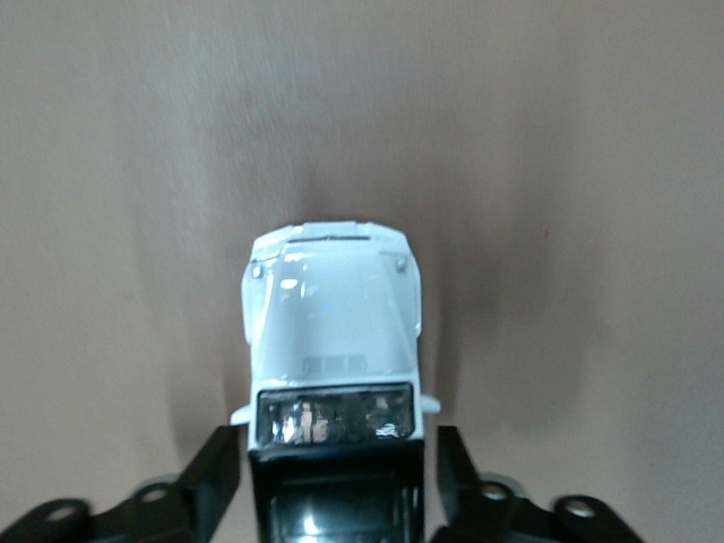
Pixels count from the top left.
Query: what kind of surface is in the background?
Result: It's a plain, smooth greyish-beige surface with soft shadows on it.
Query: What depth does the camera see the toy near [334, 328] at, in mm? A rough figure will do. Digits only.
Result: 125
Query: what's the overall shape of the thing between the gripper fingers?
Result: It's a boxy, elongated shape with rounded corners at the front.
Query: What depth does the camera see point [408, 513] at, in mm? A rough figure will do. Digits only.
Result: 122
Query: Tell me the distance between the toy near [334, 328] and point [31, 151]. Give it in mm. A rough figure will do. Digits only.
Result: 109
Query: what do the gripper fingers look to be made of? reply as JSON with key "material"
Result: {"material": "black plastic or metal, with metal screws"}
